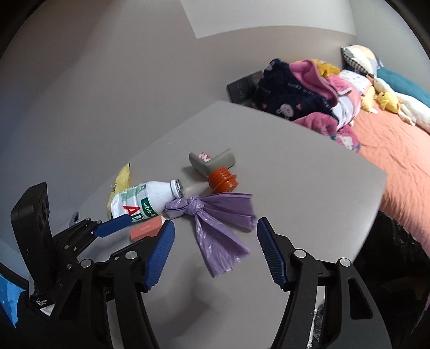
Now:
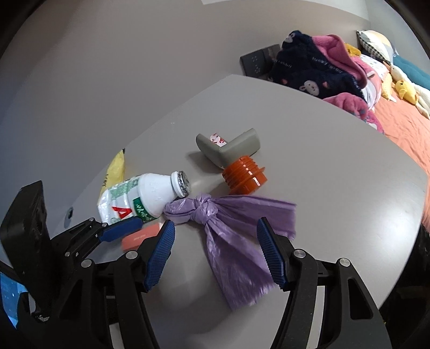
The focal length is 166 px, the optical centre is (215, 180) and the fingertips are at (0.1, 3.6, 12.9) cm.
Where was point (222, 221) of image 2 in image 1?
[207, 212]
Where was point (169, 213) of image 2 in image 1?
[169, 209]
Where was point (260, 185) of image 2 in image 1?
[232, 186]
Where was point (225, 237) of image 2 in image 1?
[208, 222]
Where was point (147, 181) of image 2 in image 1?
[152, 186]
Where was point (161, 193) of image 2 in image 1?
[163, 195]
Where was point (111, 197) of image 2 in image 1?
[122, 199]
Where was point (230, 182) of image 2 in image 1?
[212, 185]
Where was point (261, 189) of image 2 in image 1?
[235, 191]
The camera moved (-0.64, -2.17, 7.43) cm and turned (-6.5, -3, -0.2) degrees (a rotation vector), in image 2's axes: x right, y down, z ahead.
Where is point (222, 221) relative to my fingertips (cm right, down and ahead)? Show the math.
Match in image 1: (207, 212)
Lens distortion: small
Corrected for the turn = (207, 212) rotated by (6.5, 3, 0.2) degrees = (216, 193)
Shift in y = 193 - 221 = -28 px
Pixels from centre = 193 - 180 = 13 px
Depth = (focal length * move down - pixels from centre * move ahead) / shift = (166 * (-2.17) - 13 * 7.43) / (-28) = (-360.22 - 96.59) / (-28) = -456.81 / (-28) = 16.3 cm
Right of the camera = (x - centre x) * depth / focal length = (222 - 215) * 16.3 / 166 = 0.7 cm
Down from the camera = (y - centre y) * depth / focal length = (221 - 180) * 16.3 / 166 = 4.0 cm
From the fingertips = (right, down, depth) - fingertips = (0.7, 4.0, 16.3) - (0.1, 3.6, 12.9) = (0.6, 0.4, 3.4) cm
If I closed now, would that point be between the fingertips? no
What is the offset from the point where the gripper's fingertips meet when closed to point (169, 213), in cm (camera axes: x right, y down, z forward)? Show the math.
Match in image 1: (169, 209)
Lens distortion: small
Corrected for the turn = (169, 209) rotated by (6.5, 3, 0.2) degrees = (179, 189)
Shift in y = 189 - 213 = -24 px
Pixels from centre = 189 - 180 = 9 px
Depth = (focal length * move down - pixels from centre * move ahead) / shift = (166 * (-2.17) - 9 * 7.43) / (-24) = (-360.22 - 66.87) / (-24) = -427.09 / (-24) = 17.8 cm
Right of the camera: about -5.2 cm
Down from the camera: about 3.6 cm
From the fingertips = (right, down, depth) - fingertips = (-5.2, 3.6, 17.8) - (0.1, 3.6, 12.9) = (-5.3, 0.0, 4.9) cm
If I closed now, would that point be between the fingertips? no
